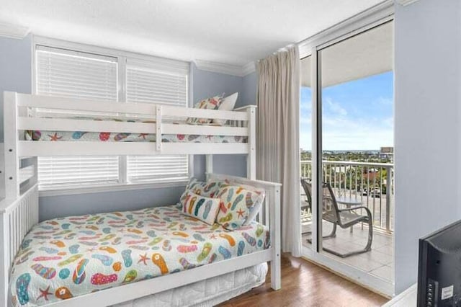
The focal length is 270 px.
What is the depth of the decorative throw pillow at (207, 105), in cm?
265.6
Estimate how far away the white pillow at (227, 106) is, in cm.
268.6
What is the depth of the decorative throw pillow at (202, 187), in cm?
281.6
